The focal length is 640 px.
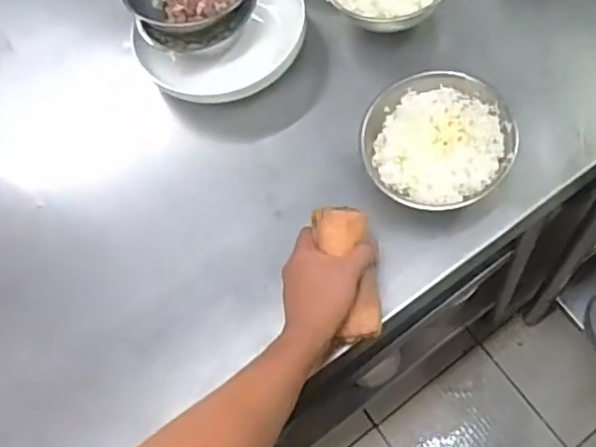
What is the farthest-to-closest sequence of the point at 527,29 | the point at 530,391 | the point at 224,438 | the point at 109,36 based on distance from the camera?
the point at 530,391 → the point at 109,36 → the point at 527,29 → the point at 224,438

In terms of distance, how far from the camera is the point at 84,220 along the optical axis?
32.49 inches

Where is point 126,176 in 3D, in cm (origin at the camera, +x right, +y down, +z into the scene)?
(-20.9, -6.0, 82.9)

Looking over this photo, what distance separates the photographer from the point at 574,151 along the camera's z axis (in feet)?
2.392

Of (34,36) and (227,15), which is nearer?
(227,15)

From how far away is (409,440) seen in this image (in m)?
1.478

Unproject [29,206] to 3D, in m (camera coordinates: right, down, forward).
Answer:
(-0.323, -0.023, 0.834)

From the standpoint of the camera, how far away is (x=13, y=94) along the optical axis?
0.926 metres

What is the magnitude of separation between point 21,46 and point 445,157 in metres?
0.640

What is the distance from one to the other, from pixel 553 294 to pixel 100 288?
890mm

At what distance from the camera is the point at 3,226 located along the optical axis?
836 mm

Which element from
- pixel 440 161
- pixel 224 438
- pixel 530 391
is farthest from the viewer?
pixel 530 391

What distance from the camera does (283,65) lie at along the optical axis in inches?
32.37

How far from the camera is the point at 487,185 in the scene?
2.231 ft

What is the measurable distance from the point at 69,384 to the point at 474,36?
65.2 centimetres

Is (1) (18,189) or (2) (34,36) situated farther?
(2) (34,36)

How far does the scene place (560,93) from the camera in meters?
0.765

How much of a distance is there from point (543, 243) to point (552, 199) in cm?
47.5

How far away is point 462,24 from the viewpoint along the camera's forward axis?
844 mm

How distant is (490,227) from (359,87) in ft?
0.863

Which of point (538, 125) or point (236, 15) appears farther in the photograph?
point (236, 15)

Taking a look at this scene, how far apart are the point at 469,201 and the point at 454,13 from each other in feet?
1.022

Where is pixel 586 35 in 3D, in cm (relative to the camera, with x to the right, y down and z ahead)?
(38.5, -25.3, 80.0)
